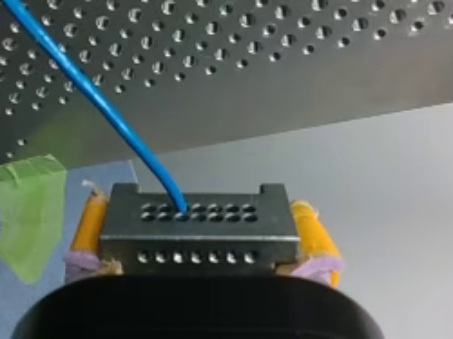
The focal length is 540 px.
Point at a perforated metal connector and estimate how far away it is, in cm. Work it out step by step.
Position in the image: (234, 236)
Edge pixels: (104, 229), (294, 229)
Size in pixels = 294 - 104 = 190 px
Real size: about 3.9 cm
Depth = focal length * real size / size in pixels = 540 * 3.9 / 190 = 11.1 cm
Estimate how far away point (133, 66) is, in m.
0.337
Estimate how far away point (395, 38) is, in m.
0.316
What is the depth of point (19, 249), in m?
0.407
